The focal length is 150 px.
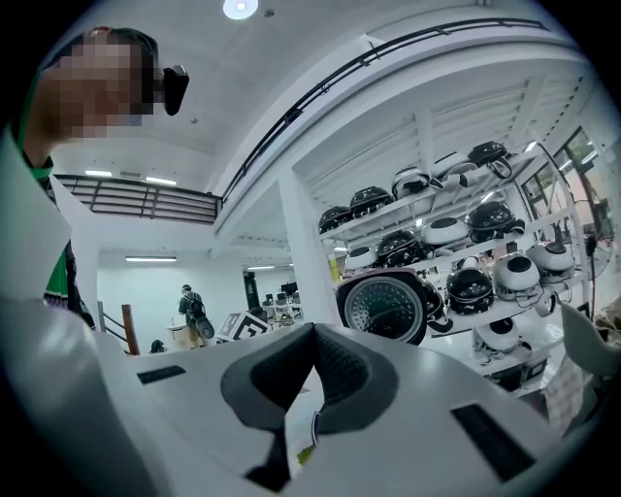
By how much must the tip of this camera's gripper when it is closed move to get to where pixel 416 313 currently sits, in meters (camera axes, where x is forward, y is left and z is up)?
(0.248, -0.302, -0.116)

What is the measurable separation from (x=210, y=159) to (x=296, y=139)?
4.28m

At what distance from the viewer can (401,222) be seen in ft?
4.47

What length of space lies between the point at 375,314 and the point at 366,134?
1553 mm

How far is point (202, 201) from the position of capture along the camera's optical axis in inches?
114.19

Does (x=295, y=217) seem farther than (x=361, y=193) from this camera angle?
Yes

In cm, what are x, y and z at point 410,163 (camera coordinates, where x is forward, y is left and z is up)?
(190.5, -157.3, 147.0)

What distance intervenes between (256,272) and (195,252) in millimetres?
3049

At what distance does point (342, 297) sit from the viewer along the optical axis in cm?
45.9

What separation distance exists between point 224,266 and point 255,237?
152.2cm

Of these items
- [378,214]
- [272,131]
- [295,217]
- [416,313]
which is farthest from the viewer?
[272,131]

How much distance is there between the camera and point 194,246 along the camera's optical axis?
120.05 inches

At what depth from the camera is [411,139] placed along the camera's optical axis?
1427 millimetres

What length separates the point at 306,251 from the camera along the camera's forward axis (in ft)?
4.07

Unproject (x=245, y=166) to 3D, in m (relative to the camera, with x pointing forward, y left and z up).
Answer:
(2.536, 1.383, 1.760)

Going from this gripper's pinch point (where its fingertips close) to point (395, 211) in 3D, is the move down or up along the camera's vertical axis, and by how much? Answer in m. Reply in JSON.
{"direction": "up", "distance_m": 0.380}

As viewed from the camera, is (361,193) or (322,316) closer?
(361,193)

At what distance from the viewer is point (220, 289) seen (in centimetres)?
383.7

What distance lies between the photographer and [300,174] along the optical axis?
1504 mm

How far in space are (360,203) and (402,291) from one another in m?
0.78

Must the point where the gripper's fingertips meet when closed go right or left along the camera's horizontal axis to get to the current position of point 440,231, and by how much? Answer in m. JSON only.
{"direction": "right", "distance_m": 0.791}

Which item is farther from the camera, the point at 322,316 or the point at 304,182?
the point at 304,182

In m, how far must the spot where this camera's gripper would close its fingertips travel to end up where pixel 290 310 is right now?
6.38

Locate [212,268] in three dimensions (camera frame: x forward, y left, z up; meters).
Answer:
(3.808, 2.996, -0.421)

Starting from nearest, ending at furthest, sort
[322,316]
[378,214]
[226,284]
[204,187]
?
[378,214] < [322,316] < [226,284] < [204,187]

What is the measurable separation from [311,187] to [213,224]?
92.85 inches

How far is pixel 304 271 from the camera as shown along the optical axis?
1252 millimetres
